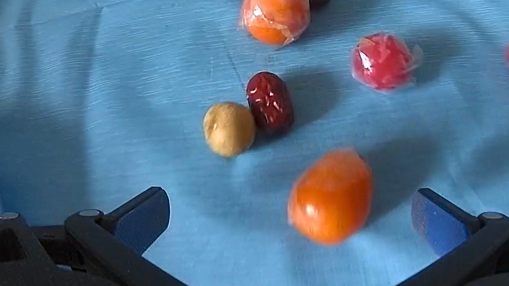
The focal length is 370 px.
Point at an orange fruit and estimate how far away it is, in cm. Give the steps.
Position in the image: (329, 199)
Opposite edges: (300, 232), (367, 165)
Size in the image = √((367 - 300)² + (232 - 165)²) = 95 px
Physical size ≈ 4.0 cm
Distance = focal length · physical size / size in the image = 370 · 4.0 / 95 = 15.6 cm
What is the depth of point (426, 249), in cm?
15.5
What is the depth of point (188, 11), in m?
0.228
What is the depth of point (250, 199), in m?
0.170
